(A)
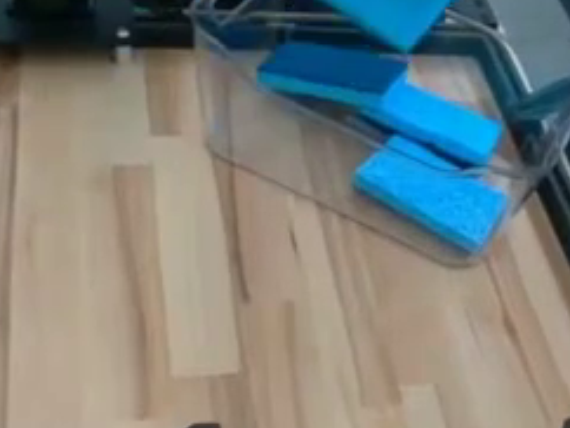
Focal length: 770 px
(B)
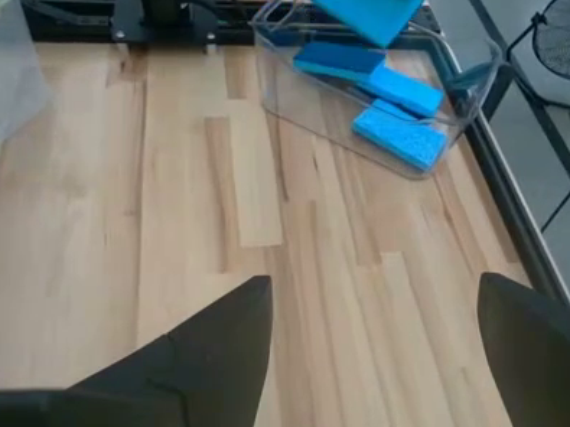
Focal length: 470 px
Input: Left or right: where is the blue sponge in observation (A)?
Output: right
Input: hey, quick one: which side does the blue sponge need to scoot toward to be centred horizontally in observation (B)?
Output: left
